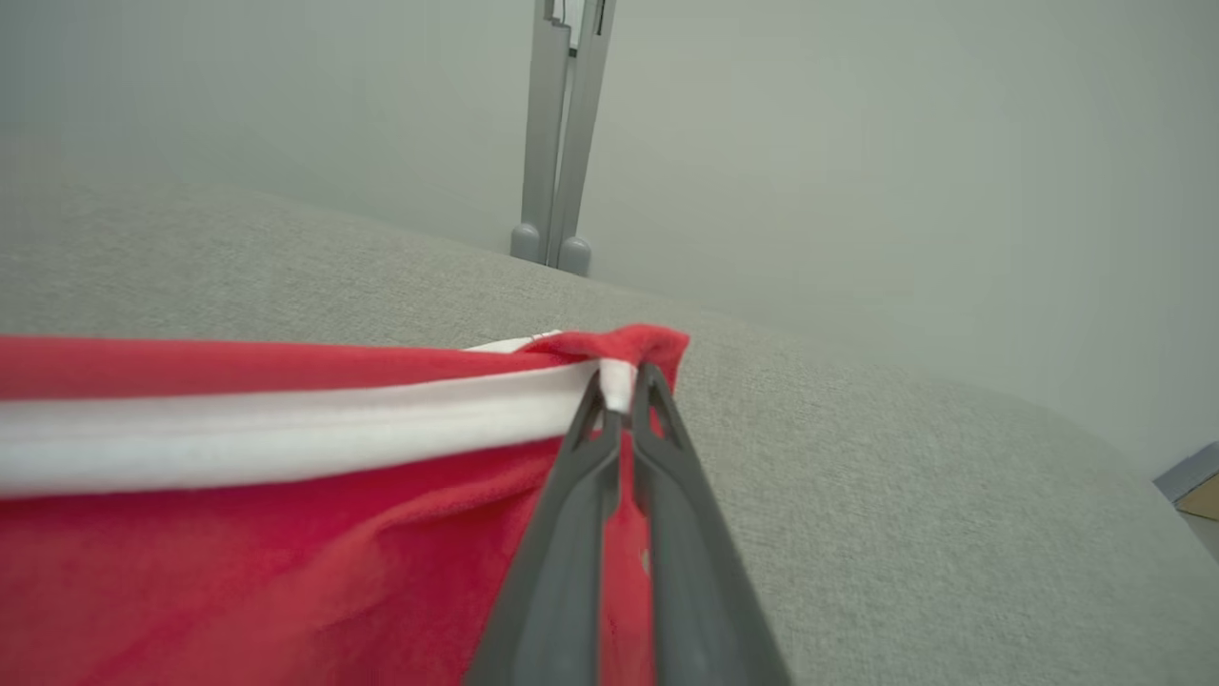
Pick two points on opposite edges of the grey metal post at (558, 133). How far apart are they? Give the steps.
True size ≈ 7.6 cm
Edge pixels: (527, 130), (592, 137)
Apparent size = √((592 − 527)² + (137 − 130)²) = 65 px
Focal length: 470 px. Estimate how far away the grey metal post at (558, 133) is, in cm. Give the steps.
Distance = focal length × true size ÷ apparent size = 470 × 7.6 ÷ 65 = 55.0 cm
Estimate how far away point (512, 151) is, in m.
0.56
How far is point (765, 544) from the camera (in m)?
0.19
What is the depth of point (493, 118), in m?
0.54
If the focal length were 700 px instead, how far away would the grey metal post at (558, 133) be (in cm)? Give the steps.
Distance = focal length × true size ÷ apparent size = 700 × 7.6 ÷ 65 = 81.8 cm
